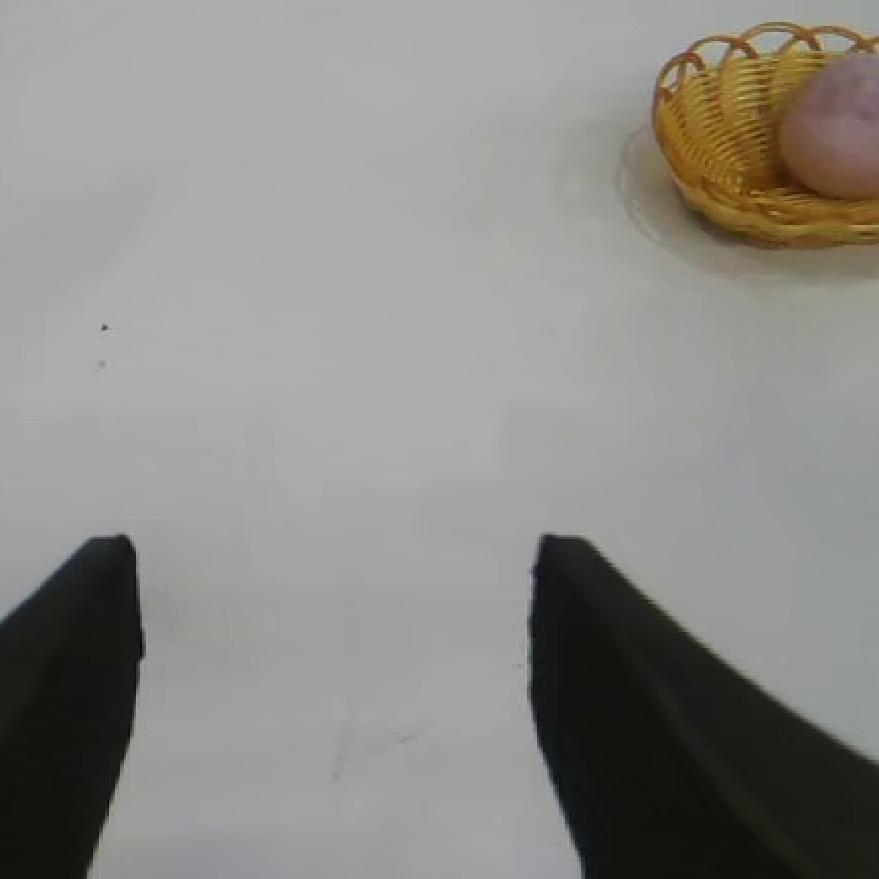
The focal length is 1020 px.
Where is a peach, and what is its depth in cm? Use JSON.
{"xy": [862, 123], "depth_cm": 40.3}
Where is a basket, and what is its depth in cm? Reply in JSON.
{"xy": [710, 149], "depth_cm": 44.1}
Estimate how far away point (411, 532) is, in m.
0.345
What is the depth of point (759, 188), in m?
0.441
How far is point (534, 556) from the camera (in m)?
0.339
